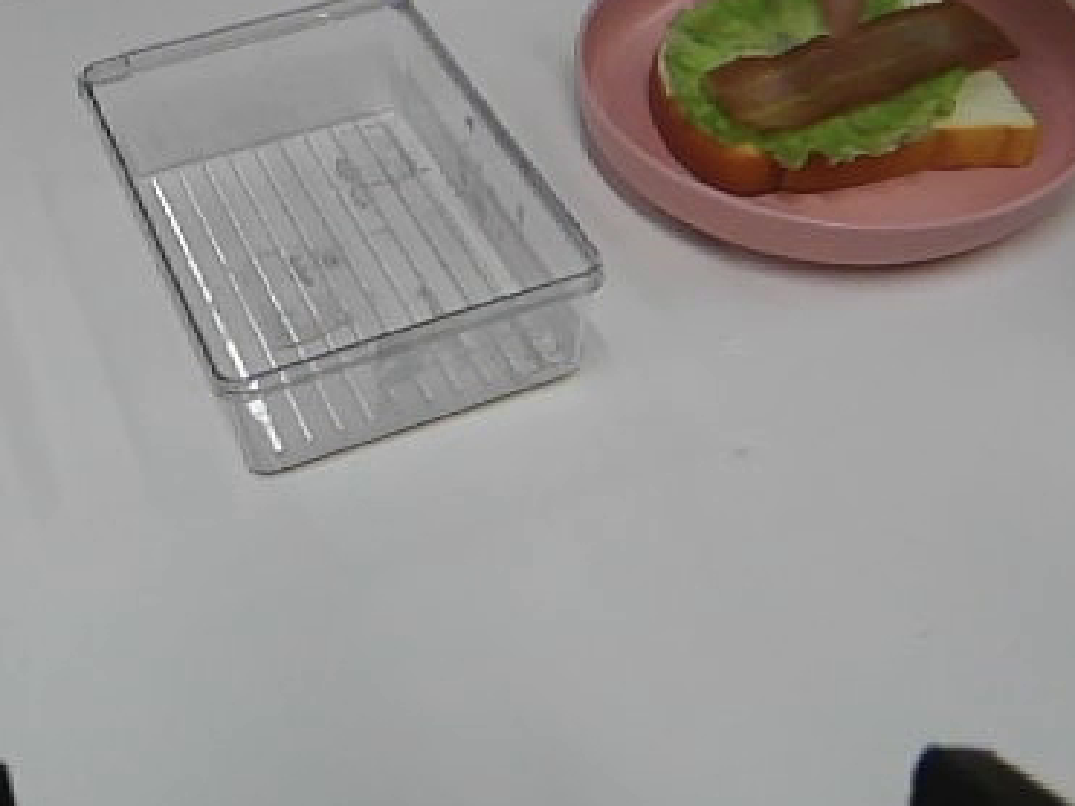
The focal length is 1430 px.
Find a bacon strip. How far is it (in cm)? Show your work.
Position in the image: (789, 91)
Edge pixels: (720, 107), (993, 25)
Span in pixels = √((993 − 720)² + (107 − 25)²) = 285 px
True span ≈ 11.7 cm
Depth = focal length × true span ÷ span in pixels = 1430 × 11.7 ÷ 285 = 58.7 cm
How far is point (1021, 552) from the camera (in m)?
0.44
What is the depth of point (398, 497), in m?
0.47
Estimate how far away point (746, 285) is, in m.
0.53
